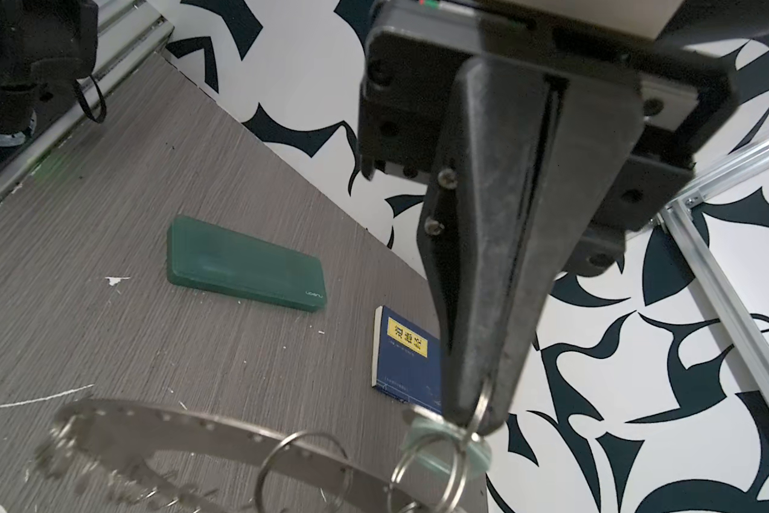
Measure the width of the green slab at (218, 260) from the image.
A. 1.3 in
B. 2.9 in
B.
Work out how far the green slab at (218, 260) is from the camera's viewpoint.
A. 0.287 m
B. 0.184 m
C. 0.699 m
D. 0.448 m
D.
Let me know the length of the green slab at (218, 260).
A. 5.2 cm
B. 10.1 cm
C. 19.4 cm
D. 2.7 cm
C.
